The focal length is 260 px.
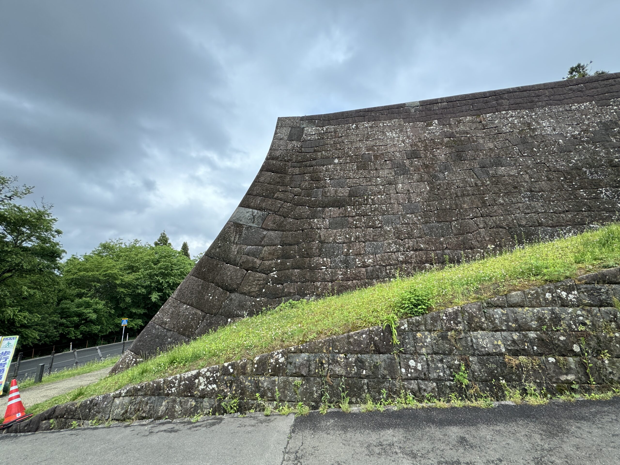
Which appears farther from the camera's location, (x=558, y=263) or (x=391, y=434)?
(x=558, y=263)

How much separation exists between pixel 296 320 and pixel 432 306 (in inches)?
94.6

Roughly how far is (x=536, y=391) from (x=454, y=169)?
5.99 meters

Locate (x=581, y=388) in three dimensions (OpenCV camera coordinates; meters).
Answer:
(3.26, 1.87, 3.16)

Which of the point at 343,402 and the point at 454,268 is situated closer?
the point at 343,402

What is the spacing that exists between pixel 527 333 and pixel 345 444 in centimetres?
274

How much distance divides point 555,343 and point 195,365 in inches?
203

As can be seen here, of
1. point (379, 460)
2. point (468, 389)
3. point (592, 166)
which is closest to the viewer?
point (379, 460)

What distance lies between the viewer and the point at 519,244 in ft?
20.5

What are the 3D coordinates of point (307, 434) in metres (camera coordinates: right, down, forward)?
(-0.02, 2.33, 3.03)

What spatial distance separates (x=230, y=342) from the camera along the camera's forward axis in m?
4.68

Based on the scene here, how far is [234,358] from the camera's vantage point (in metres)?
4.11

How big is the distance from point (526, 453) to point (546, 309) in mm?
1911

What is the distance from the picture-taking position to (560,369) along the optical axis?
3266mm

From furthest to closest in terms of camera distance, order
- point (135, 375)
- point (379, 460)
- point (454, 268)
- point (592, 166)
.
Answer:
point (592, 166), point (454, 268), point (135, 375), point (379, 460)

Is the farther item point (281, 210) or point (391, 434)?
point (281, 210)

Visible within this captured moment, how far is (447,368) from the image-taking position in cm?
346

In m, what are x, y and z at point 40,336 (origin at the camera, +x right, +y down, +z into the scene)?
(-21.96, 8.50, 21.42)

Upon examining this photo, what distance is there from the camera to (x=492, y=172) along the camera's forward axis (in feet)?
24.2

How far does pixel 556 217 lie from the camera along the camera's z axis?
254 inches

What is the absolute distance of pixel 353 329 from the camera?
3914 millimetres

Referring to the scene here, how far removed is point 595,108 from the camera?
7.91m

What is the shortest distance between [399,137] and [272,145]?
4.24 m
